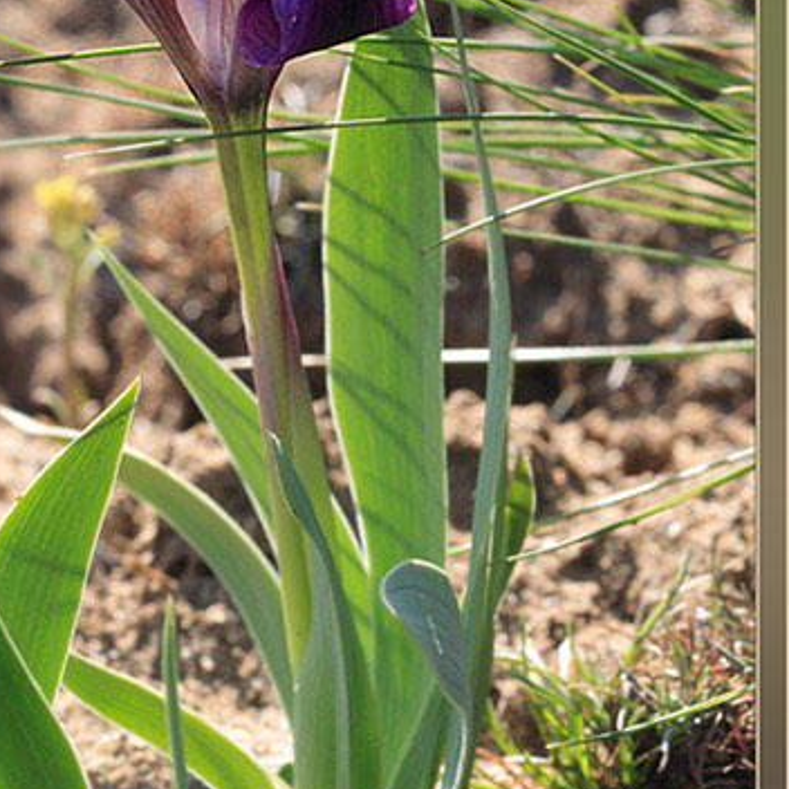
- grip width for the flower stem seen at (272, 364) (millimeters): 5
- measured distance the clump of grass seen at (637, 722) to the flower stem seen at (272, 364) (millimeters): 84
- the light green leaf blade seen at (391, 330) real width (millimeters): 13
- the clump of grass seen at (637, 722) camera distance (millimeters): 341
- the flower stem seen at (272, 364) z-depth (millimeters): 294
